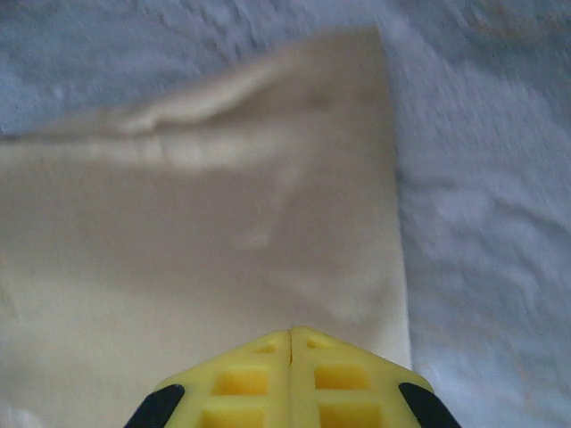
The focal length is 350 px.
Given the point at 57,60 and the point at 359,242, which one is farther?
the point at 57,60

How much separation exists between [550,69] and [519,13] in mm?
28

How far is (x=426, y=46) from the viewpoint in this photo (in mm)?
168

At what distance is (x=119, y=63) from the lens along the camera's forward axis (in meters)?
0.25

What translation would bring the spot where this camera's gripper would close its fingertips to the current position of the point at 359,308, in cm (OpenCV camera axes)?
(3.9, 1.7, 9.8)

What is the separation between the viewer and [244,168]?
21.0 cm

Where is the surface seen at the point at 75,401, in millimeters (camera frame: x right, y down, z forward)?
(-161, 143, 263)

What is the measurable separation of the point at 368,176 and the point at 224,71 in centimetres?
11.1

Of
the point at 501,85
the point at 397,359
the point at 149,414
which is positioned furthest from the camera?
the point at 397,359

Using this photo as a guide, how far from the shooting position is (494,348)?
6.53 inches

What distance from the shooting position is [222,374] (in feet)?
0.23

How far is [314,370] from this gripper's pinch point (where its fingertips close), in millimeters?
24

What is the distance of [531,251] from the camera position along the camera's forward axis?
0.515 ft

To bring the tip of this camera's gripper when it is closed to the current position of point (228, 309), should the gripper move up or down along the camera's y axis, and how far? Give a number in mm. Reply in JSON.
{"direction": "down", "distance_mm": 26}

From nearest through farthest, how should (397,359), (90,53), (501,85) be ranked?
(501,85) → (397,359) → (90,53)

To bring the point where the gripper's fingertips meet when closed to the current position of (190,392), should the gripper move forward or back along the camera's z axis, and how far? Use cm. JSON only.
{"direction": "back", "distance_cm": 3.2}

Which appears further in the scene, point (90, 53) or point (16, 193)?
point (16, 193)

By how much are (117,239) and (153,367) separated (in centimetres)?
9.6

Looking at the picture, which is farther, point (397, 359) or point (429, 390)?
point (397, 359)

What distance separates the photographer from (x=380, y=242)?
0.604 feet

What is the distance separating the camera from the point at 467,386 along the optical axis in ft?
0.56

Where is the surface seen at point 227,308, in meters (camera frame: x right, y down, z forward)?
(-0.038, 0.060, 0.223)

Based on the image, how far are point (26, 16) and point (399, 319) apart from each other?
36.8 cm

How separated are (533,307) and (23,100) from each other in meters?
0.39

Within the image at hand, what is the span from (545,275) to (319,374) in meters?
0.14

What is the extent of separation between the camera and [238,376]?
0.07m

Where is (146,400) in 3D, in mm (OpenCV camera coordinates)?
(-24, 32, 60)
